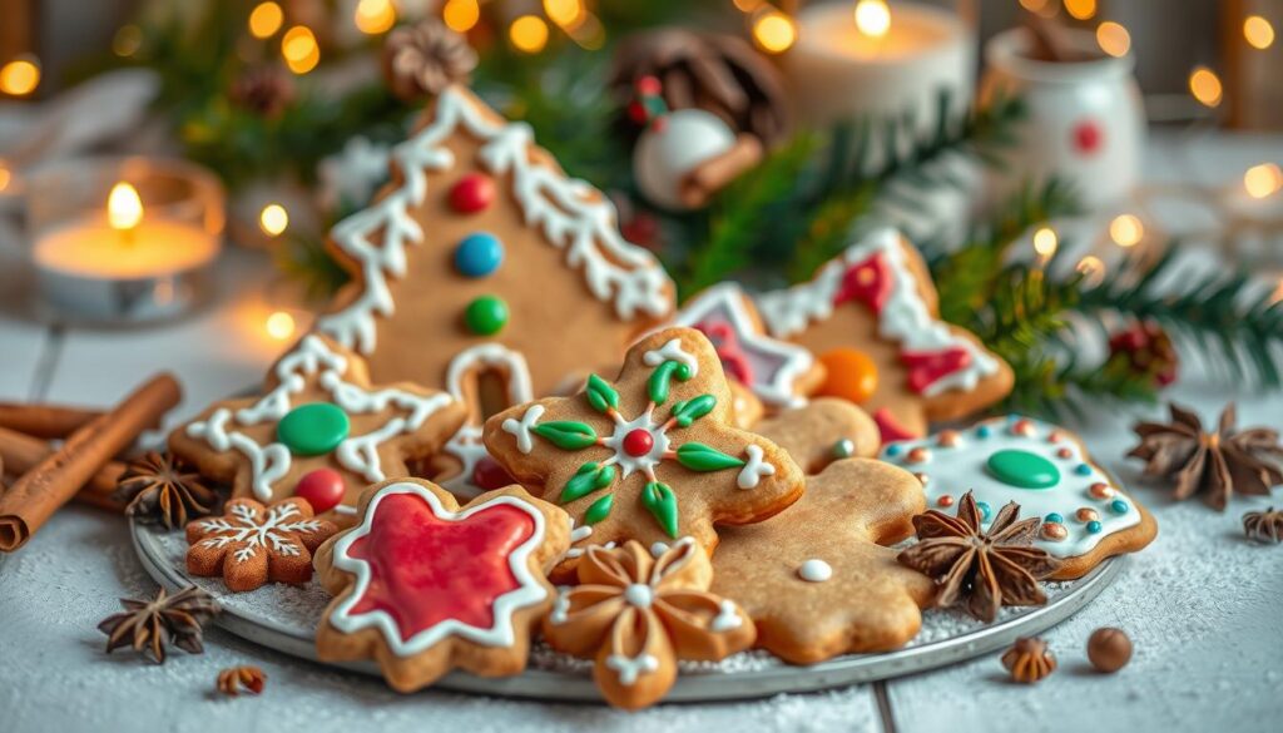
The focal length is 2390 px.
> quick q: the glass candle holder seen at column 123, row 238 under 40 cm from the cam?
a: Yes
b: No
b
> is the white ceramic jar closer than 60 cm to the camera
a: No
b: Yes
a
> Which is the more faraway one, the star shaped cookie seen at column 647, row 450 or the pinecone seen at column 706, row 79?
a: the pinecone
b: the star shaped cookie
a
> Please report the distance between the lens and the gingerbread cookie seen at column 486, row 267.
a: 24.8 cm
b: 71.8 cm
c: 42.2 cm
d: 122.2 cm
b
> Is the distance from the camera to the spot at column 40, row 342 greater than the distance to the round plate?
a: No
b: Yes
b
